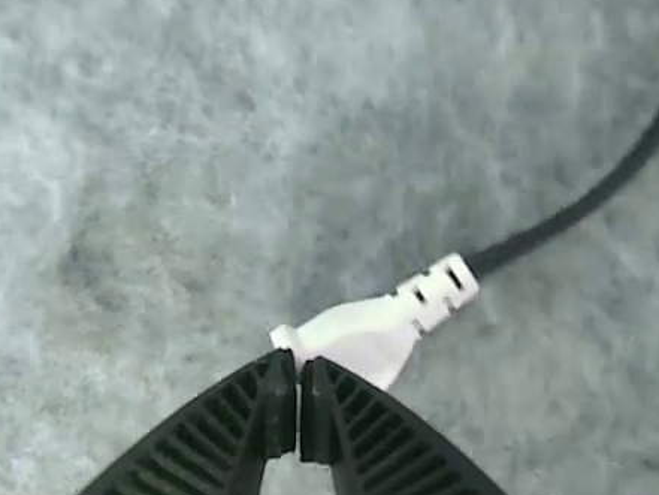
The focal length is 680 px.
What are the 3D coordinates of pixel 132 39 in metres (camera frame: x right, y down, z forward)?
(-0.038, -0.040, 0.131)

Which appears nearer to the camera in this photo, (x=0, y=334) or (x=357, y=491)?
(x=357, y=491)

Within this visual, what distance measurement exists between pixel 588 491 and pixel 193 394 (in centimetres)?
8.7

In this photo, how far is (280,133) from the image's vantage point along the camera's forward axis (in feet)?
0.44

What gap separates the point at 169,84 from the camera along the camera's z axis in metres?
0.13

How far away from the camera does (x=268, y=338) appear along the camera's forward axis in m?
0.14

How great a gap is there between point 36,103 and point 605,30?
0.11 meters

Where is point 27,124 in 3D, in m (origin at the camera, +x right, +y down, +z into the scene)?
(-0.059, -0.024, 0.135)

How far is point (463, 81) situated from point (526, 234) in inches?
1.27

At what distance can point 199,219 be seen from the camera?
0.14 metres

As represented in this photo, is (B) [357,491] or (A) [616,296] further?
(A) [616,296]

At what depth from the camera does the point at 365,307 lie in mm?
137

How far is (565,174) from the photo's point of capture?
0.432 ft

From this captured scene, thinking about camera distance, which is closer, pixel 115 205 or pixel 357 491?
pixel 357 491

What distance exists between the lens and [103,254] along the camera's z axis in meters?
0.14

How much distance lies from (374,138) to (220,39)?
3.5 centimetres

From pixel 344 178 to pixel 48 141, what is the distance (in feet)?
0.19

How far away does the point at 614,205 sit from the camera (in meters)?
0.13

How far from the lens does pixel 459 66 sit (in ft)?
0.42

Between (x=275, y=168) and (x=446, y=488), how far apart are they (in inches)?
2.72

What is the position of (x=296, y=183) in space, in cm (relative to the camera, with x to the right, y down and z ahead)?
(-0.7, -1.3, 13.5)
